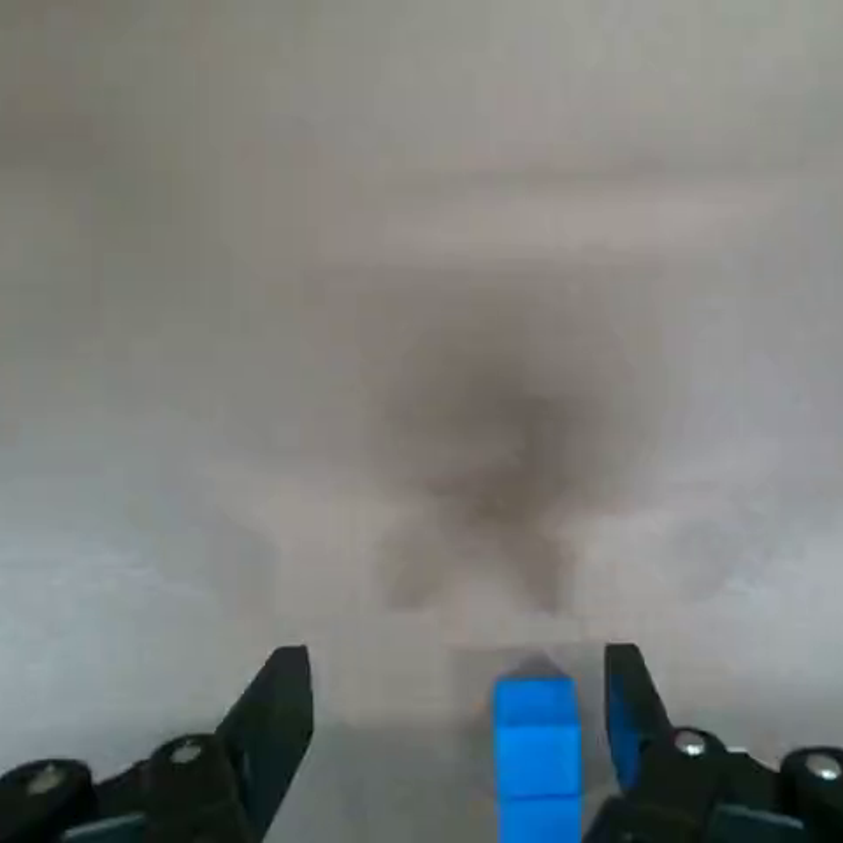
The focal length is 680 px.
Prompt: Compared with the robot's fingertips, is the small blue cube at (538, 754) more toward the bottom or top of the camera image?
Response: bottom

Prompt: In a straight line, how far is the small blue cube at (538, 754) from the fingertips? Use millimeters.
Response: ~28mm

